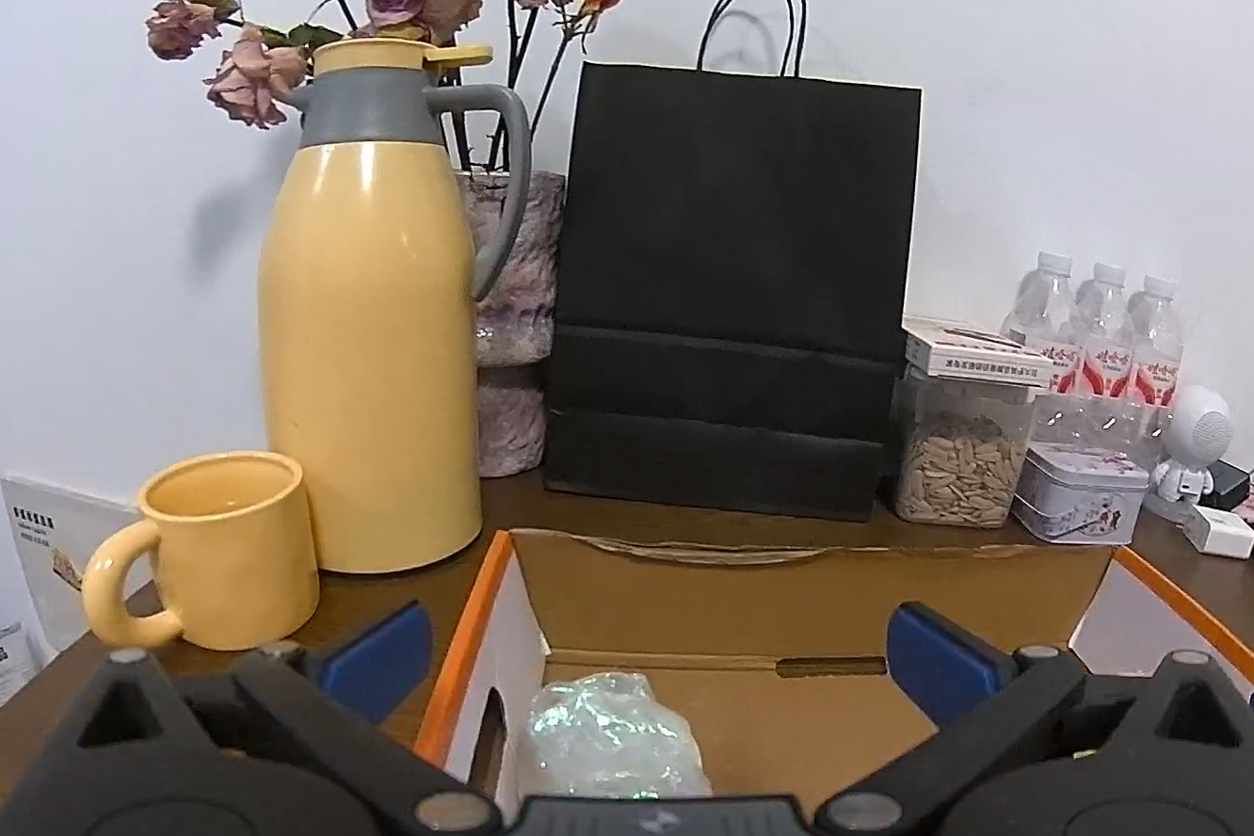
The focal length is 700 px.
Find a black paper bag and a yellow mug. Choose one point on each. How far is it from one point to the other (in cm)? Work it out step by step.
Black paper bag: at (735, 239), depth ~ 48.2 cm
Yellow mug: at (223, 524), depth ~ 28.1 cm
Difference across the image ~ 31.6 cm
Depth difference = 48.2 - 28.1 = 20.1 cm
Distance = sqrt(difference across the image**2 + depth difference**2) = sqrt(31.6**2 + 20.1**2) = 37.5 cm
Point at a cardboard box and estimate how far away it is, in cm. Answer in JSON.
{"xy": [766, 648], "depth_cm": 33.4}
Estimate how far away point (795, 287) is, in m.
0.484
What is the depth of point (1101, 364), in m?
0.536
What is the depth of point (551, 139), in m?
0.572
